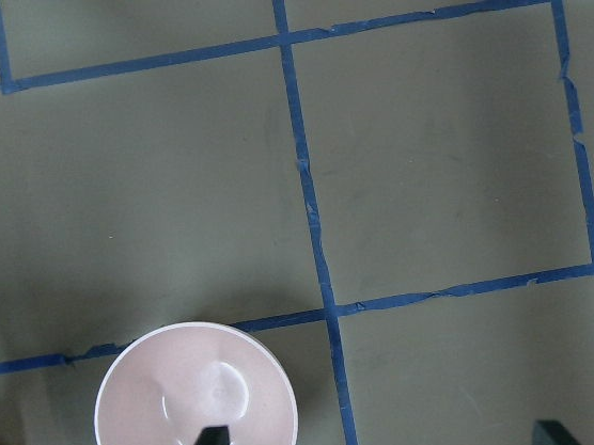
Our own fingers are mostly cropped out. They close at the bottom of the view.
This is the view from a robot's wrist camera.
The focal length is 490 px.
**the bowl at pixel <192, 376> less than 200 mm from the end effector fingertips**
Nope

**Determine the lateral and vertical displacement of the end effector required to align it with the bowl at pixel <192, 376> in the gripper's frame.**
Left 141 mm and down 70 mm

